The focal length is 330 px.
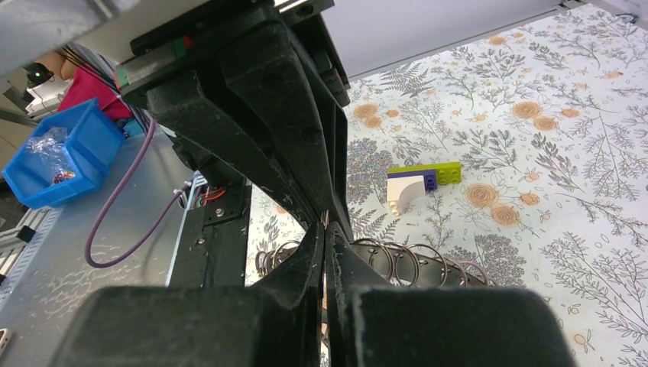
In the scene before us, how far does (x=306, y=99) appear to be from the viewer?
0.118 meters

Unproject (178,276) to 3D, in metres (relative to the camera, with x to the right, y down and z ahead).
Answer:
(-0.221, 0.133, 0.489)

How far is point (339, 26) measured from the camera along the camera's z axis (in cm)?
73.0

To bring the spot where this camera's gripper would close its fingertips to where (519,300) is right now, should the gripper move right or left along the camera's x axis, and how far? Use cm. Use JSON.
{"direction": "right", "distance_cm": 2.0}

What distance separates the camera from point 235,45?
0.103m

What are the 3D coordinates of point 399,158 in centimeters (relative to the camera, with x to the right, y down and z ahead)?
(11.3, -4.5, 51.8)

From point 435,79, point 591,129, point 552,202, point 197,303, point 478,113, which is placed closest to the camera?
point 197,303

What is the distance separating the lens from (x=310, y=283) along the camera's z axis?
3.11 inches

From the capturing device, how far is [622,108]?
0.452m

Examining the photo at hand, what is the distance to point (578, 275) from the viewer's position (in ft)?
1.097

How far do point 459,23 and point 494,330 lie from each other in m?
0.861

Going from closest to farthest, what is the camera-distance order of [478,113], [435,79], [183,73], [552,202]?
1. [183,73]
2. [552,202]
3. [478,113]
4. [435,79]

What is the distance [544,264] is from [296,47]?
1.188 ft

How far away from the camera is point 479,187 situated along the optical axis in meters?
0.439

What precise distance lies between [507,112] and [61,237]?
852mm

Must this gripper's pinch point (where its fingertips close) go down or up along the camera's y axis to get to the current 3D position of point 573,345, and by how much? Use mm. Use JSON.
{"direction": "down", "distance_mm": 126}

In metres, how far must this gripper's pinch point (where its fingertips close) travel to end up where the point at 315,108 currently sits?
0.054

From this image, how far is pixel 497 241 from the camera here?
38.3 cm

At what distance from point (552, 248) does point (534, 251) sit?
0.018 metres

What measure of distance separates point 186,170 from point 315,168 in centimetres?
60.1

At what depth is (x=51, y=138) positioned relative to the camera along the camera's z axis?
688 mm

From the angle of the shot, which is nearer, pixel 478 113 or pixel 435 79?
pixel 478 113

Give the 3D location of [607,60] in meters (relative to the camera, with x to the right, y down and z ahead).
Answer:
(0.449, -0.203, 0.523)

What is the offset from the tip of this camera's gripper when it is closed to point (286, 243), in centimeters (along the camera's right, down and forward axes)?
(-5.8, 6.3, 32.9)

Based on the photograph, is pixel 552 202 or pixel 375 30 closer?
pixel 552 202

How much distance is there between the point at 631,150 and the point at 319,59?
1.507 ft

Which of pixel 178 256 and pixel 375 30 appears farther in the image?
pixel 375 30
